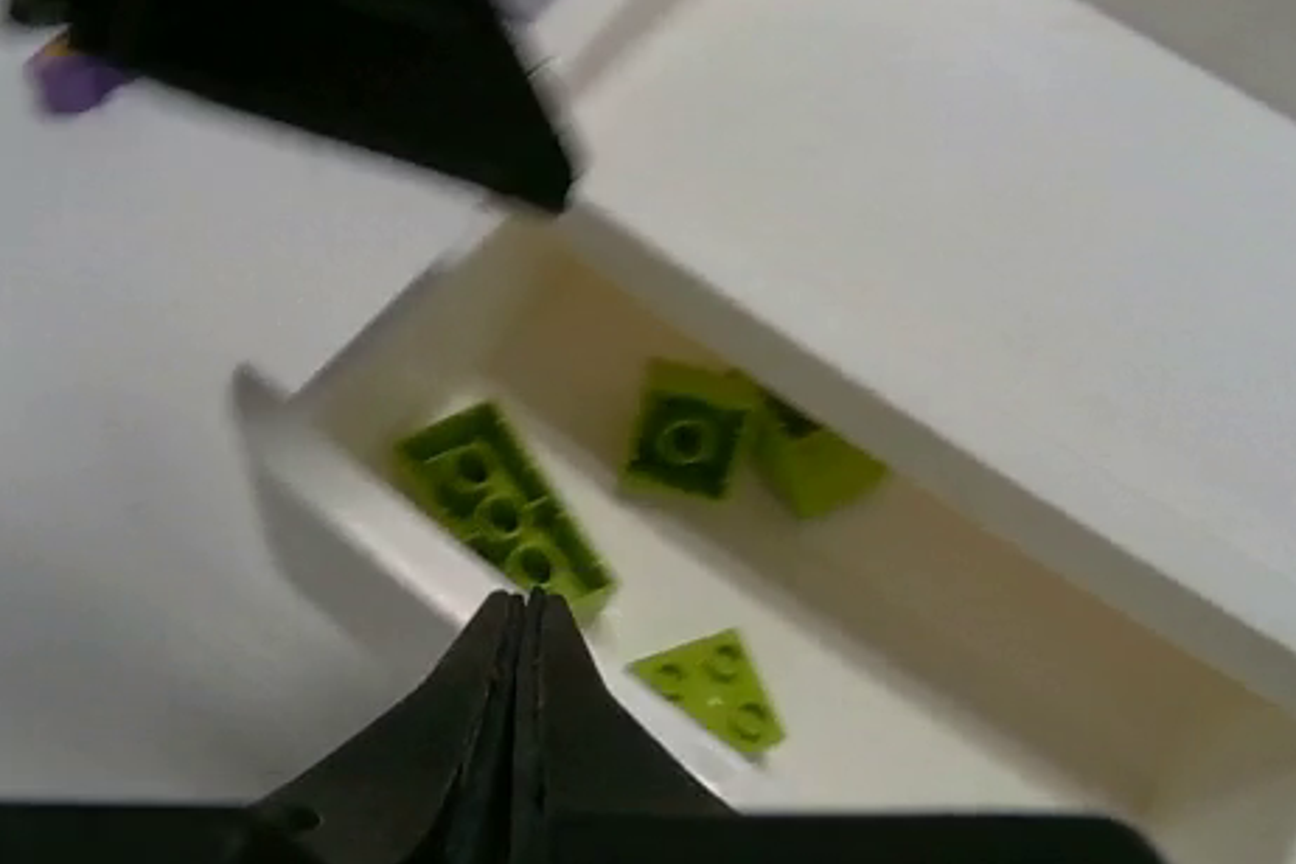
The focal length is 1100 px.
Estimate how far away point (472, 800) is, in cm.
8.4
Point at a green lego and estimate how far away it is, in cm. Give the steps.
Position in the image: (705, 677)
Opposite edges: (678, 648), (783, 727)
Span in the image = √((783 - 678)² + (727 - 648)²) = 131 px
Real span ≈ 3.3 cm
Distance = focal length · real span / span in the image = 1100 · 3.3 / 131 = 27.7 cm
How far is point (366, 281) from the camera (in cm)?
53.9
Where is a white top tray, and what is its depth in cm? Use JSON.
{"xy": [1030, 245], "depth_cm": 28.3}
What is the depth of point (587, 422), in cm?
32.4
